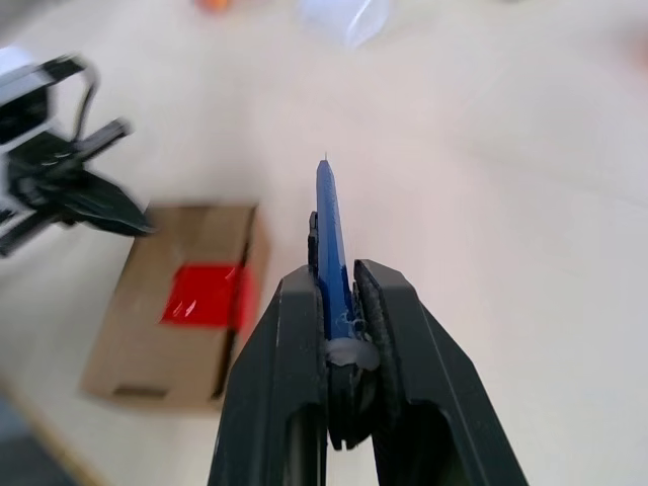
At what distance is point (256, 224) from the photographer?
26.0 centimetres

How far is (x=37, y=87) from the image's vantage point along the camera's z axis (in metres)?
0.221

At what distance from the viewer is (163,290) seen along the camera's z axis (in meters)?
0.236

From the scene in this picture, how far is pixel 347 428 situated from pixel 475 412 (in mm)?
20

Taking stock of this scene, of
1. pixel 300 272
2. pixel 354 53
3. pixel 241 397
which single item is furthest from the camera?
pixel 354 53

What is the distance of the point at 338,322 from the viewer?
7.5 cm

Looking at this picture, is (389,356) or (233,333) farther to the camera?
(233,333)

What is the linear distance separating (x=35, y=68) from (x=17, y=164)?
0.056 meters

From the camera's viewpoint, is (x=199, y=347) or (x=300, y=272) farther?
(x=199, y=347)

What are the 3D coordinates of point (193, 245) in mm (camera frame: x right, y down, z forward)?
(-77, 2, 248)

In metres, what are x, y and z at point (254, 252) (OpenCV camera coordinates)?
(-0.041, 0.007, 0.257)

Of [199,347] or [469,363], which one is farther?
[199,347]

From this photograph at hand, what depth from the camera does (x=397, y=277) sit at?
0.081m

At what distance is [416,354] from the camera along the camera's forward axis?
0.062m

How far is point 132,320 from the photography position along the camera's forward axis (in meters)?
0.230

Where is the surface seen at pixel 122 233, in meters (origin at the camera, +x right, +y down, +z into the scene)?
(-0.122, -0.005, 0.248)

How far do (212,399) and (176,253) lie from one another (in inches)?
3.65

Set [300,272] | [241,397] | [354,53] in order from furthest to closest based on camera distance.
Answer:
[354,53] → [300,272] → [241,397]

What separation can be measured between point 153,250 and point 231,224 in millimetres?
52

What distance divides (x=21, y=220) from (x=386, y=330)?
10.22 inches

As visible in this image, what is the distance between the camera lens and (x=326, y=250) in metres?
0.094

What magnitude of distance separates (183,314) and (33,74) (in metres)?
0.159

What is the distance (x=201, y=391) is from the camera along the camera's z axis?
20.3 centimetres
